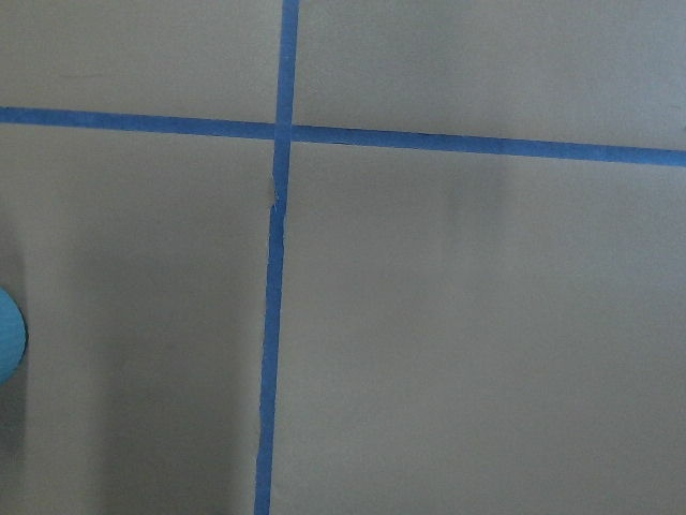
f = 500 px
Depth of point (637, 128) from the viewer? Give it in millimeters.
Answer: 315 mm
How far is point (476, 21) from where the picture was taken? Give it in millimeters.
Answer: 308 mm
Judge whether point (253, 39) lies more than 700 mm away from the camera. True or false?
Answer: false
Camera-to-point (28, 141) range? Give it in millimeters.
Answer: 303 mm
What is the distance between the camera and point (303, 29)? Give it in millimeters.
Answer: 305 mm
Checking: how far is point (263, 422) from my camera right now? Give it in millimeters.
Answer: 318 mm
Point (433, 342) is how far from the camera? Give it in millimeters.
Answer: 319 mm
